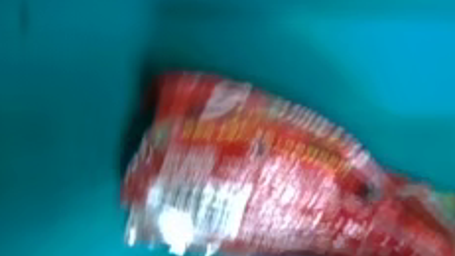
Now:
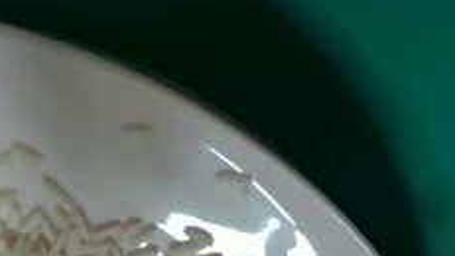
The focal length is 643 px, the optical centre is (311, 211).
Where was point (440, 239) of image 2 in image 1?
out of view
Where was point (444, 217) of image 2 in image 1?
out of view
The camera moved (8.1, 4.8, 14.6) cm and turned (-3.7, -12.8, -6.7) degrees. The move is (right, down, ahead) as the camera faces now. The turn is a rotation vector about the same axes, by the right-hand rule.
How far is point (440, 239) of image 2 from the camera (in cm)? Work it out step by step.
Match in image 1: out of view, so can't triangulate
Depth ≈ 12.7 cm
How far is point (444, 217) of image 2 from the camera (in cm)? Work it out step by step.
Match in image 1: out of view, so can't triangulate
Depth ≈ 12.4 cm
